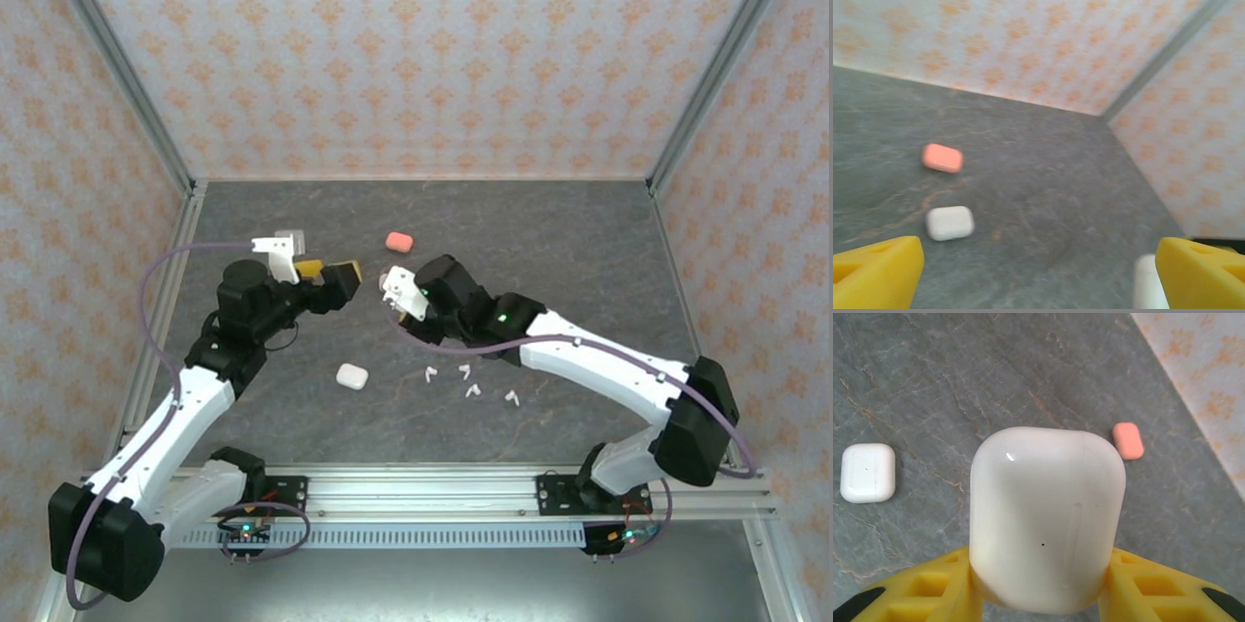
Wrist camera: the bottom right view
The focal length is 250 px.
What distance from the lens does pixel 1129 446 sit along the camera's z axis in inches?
14.88

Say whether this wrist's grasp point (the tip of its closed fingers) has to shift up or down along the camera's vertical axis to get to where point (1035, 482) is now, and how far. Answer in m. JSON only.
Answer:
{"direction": "up", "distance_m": 0.030}

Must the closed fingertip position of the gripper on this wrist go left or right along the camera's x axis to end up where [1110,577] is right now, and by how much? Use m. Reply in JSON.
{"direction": "right", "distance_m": 0.019}

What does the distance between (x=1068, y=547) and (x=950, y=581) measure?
34 mm

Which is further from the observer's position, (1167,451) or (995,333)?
(1167,451)

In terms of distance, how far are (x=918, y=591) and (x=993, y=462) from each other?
0.133ft

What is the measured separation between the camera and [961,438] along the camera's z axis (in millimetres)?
305

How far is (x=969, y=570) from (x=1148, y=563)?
0.054 meters

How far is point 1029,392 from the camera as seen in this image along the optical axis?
362 mm

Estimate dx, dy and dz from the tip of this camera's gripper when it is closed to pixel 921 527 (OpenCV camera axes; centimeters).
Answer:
(-12.5, 2.9, 16.6)

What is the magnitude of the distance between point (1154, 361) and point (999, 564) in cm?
54.5

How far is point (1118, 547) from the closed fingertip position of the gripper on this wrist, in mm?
280

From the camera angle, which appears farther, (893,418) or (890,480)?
(893,418)

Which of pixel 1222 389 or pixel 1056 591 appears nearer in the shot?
pixel 1056 591

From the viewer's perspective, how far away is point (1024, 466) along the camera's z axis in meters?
0.071

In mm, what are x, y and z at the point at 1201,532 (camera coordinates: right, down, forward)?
(262, 110, 408)

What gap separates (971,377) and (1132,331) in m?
0.359

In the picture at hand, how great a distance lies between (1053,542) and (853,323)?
371 mm

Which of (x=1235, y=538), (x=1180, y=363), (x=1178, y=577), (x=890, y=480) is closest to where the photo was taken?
(x=1178, y=577)

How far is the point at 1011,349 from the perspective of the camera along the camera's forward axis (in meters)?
0.374

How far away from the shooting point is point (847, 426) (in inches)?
10.31

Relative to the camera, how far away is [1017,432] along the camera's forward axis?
76 millimetres

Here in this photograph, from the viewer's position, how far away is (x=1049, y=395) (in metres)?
0.375

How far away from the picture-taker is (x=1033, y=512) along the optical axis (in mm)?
73

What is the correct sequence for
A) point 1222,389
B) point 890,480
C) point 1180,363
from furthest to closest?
point 1180,363 > point 1222,389 > point 890,480

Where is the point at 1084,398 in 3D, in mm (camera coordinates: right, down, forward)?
(69, -107, 400)

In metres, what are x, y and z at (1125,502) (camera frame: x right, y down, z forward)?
(0.123, 0.054, 0.368)
